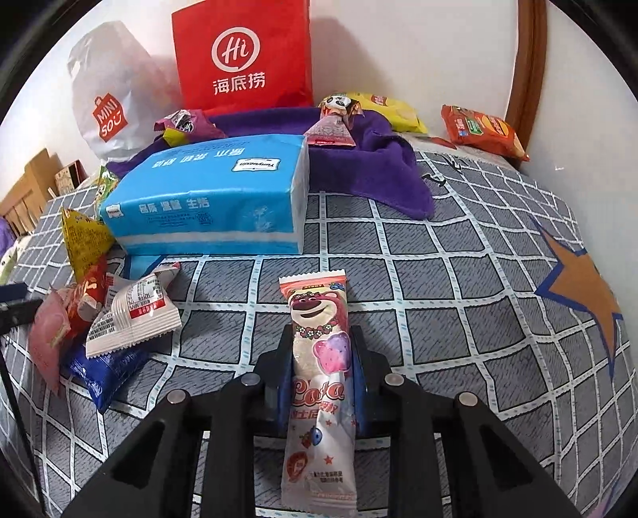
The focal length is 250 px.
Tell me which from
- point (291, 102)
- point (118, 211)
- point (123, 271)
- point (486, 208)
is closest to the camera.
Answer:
point (118, 211)

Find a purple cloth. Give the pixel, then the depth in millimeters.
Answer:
(379, 171), 191 millimeters

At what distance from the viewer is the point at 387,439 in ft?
0.284

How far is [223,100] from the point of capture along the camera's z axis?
1.042 feet

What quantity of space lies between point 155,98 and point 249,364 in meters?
0.480

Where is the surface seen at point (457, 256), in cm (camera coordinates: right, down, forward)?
(9.7, -1.1, 16.0)

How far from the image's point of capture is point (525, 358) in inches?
4.04

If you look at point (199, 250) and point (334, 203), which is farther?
point (334, 203)

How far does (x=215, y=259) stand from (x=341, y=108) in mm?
229

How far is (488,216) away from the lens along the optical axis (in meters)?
0.195

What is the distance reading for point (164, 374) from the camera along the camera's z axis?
0.102 meters

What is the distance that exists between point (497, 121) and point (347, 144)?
1.246ft

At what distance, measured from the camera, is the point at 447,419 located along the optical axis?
5.9 centimetres

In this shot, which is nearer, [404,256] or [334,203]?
[404,256]

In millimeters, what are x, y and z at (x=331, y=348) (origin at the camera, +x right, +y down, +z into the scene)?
(3, 31, 95)

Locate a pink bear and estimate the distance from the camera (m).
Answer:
(319, 382), 0.086 m

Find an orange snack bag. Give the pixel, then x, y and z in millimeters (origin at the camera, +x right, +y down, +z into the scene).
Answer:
[483,132], at (298, -261, 333)

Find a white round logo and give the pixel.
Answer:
(243, 55)

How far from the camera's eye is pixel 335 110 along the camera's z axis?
0.244 m

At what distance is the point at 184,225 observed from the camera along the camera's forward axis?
13.9cm

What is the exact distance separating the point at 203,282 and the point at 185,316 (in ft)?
0.086
